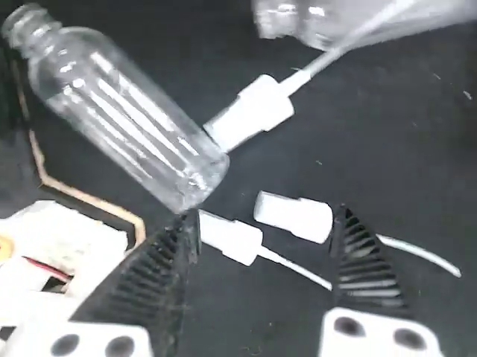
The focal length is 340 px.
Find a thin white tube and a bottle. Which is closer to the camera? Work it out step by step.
Thin white tube: at (403, 245), depth ~ 23.3 cm
Bottle: at (83, 77), depth ~ 17.4 cm
Comparison: 17.4 < 23.3
Closer to the camera: bottle
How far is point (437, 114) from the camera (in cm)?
19.9
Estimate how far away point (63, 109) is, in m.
0.180
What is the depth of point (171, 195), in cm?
20.1
